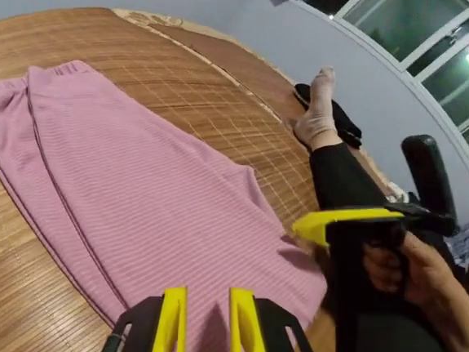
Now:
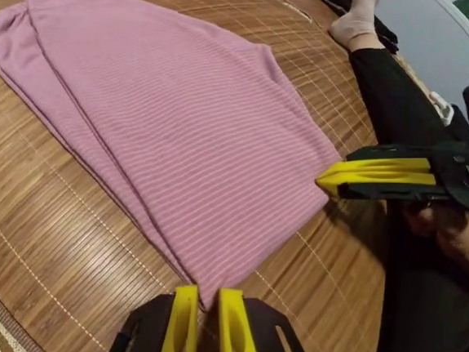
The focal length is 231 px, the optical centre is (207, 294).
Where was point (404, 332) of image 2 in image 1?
out of view
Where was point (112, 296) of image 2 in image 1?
out of view
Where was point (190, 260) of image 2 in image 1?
out of view
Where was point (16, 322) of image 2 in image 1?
out of view
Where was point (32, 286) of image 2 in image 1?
out of view
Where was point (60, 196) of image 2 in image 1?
[14, 274]
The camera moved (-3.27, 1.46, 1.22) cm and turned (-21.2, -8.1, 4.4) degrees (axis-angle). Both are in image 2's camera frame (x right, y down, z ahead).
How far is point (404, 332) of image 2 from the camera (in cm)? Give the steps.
Same point in image 1: out of view, so can't triangulate
Depth: about 27.3 cm
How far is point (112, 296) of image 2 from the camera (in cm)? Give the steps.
Same point in image 1: out of view, so can't triangulate
Depth: about 18.6 cm
